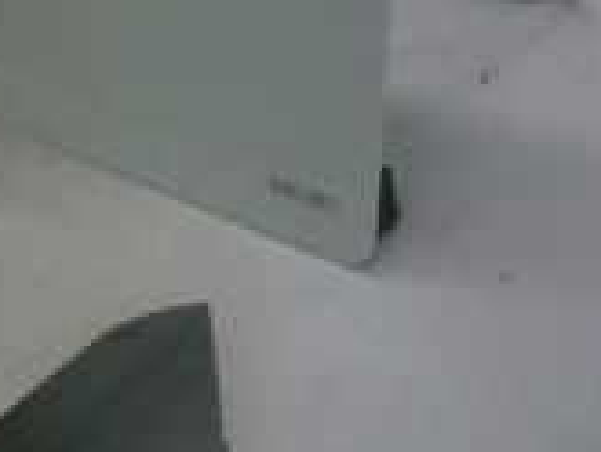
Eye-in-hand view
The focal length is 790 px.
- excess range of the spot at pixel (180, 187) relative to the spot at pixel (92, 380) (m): 0.144
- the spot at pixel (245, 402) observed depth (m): 0.165
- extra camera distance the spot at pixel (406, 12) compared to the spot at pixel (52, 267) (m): 0.069
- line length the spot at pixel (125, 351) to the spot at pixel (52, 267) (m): 0.136
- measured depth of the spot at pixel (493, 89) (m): 0.234
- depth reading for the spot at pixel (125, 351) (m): 0.086
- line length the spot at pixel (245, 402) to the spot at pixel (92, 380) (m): 0.088
